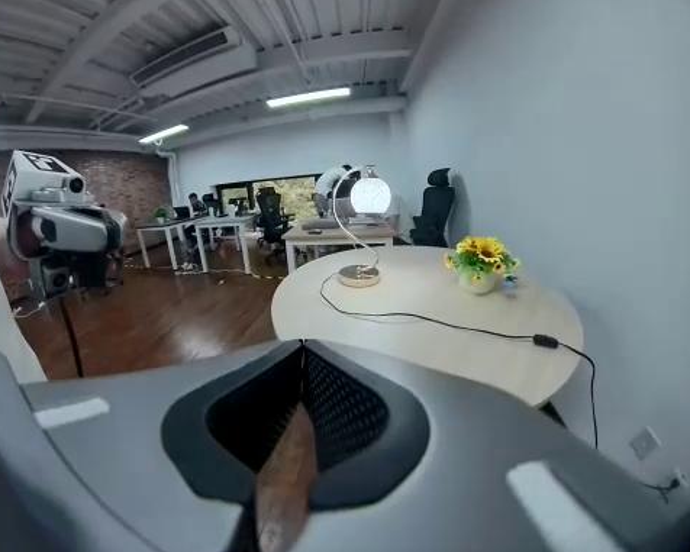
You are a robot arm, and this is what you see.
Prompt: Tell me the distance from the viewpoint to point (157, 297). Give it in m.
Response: 1.85

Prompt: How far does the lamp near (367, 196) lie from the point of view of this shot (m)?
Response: 0.67

